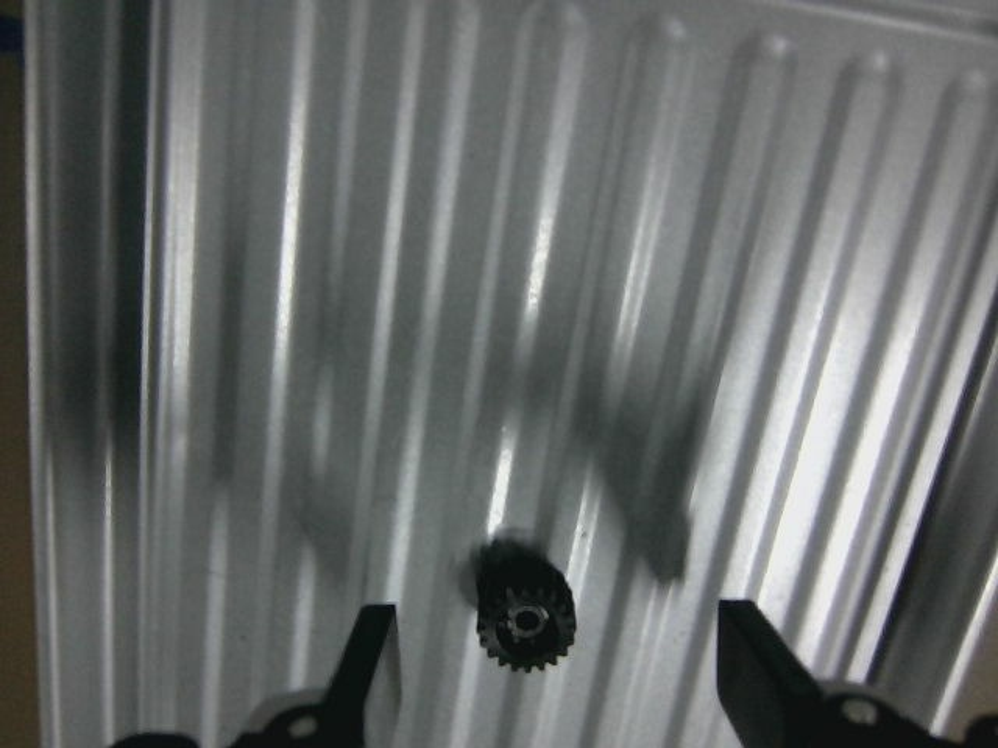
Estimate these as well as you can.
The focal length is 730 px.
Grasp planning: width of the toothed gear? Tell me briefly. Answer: The toothed gear is approximately 2.1cm in width.
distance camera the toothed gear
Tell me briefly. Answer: The camera depth at the toothed gear is 15.8cm.
